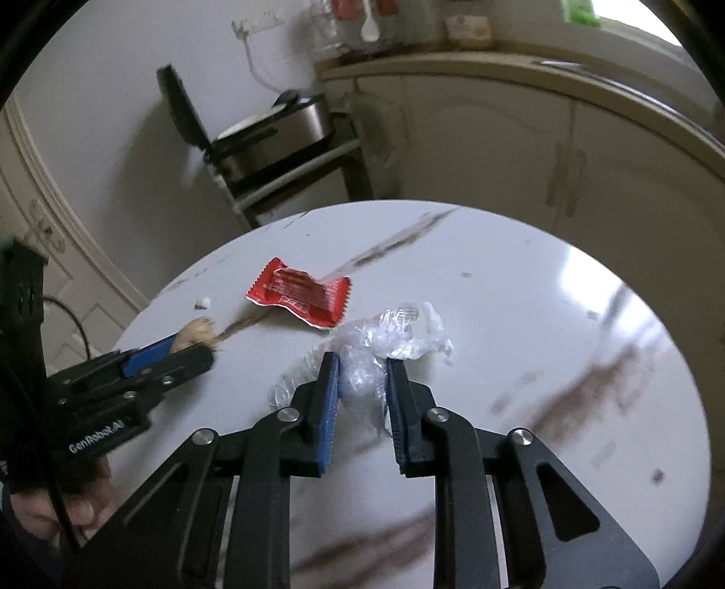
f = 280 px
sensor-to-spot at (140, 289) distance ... 89.1 centimeters
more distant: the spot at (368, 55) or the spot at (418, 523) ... the spot at (368, 55)
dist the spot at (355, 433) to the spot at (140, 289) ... 117.1 centimeters
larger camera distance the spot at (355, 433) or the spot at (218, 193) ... the spot at (218, 193)
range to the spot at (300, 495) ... 11.5 centimeters
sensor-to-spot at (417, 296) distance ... 17.7 centimeters
